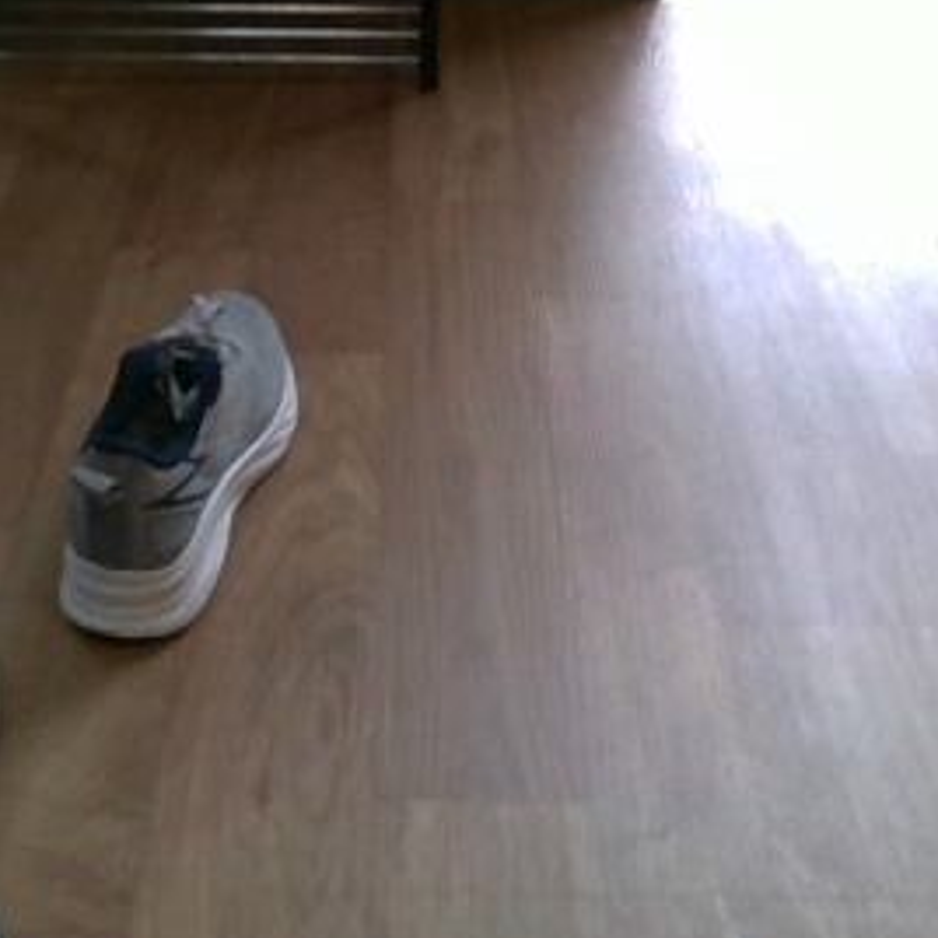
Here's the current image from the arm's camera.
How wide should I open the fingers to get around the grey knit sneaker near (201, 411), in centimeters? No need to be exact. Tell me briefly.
Somewhere near 9 cm.
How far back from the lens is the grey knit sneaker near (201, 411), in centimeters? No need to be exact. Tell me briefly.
Looks like 73 cm.
